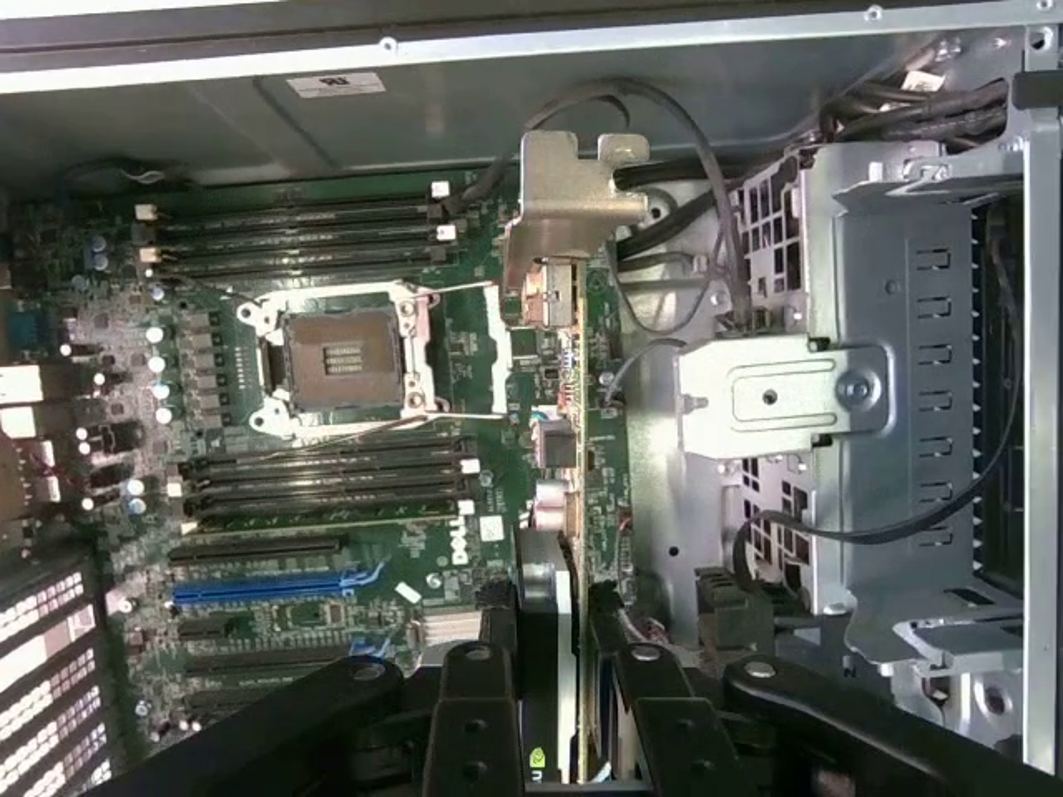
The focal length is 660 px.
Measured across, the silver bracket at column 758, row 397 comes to 4.8cm.
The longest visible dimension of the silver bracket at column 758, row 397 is 8.6cm.
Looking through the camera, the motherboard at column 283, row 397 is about 33.8cm away.
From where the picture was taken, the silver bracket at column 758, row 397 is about 26.4cm away.
